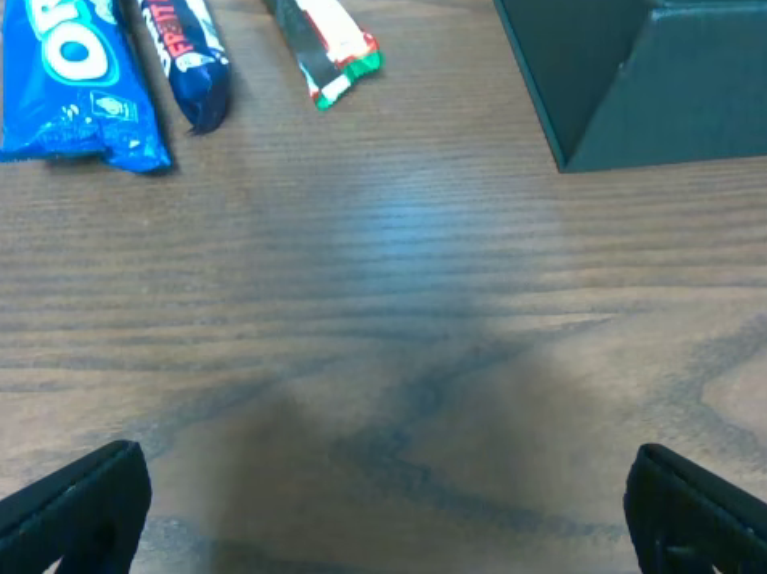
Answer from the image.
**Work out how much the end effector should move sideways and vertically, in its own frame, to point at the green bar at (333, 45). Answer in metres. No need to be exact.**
The alignment correction needed for the green bar at (333, 45) in gripper coordinates is 0.02 m left and 0.07 m up.

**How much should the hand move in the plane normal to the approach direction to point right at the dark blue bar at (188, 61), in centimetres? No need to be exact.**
The gripper should go 8 cm left and 6 cm up.

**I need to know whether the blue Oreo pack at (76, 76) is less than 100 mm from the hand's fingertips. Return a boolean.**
False

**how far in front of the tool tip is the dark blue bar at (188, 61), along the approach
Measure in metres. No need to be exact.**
About 0.16 m.

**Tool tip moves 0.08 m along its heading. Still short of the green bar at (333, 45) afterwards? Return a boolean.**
True

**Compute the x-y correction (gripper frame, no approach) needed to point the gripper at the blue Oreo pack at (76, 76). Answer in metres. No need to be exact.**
Go 0.12 m left and 0.06 m up.

